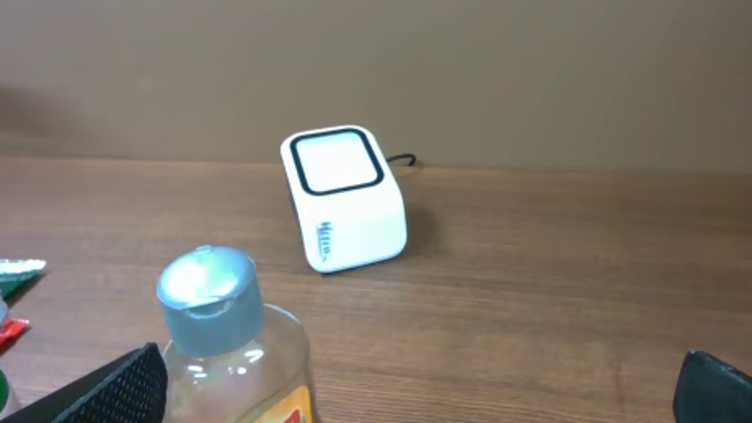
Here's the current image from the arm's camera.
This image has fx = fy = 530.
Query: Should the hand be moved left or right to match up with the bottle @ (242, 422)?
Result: left
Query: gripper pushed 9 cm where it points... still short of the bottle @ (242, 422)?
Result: no
